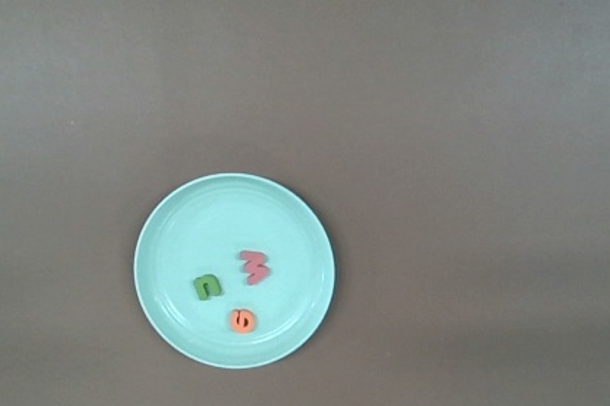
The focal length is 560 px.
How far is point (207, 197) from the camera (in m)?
0.551
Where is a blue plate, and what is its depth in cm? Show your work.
Pixel: (192, 278)
Opposite edges: (135, 270), (334, 270)
Apparent size = 334 − 135 = 199 px
Real size ≈ 19.8 cm
Depth = focal length × real size / apparent size = 560 × 19.8 / 199 = 55.7 cm
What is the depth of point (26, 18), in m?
0.538
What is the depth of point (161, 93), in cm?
54.5
